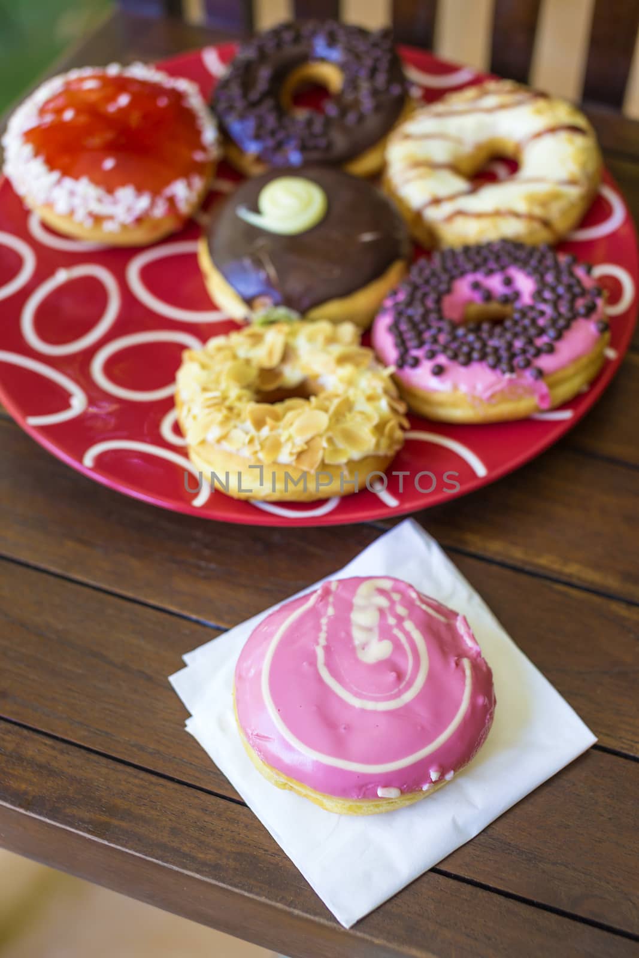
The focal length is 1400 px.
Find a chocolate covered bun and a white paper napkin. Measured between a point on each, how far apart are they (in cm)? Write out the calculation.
Chocolate covered bun: pixel (306, 245), depth: about 59.3 cm
White paper napkin: pixel (431, 821), depth: about 48.0 cm
Offset across the image: about 22.1 cm
Depth offset = 59.3 - 48.0 = 11.3 cm
Total distance = sqrt(offset across the image^2 + depth offset^2) = sqrt(22.1^2 + 11.3^2) = 24.8 cm
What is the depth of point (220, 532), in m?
0.557
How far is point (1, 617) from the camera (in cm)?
53.1
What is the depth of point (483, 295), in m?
0.578
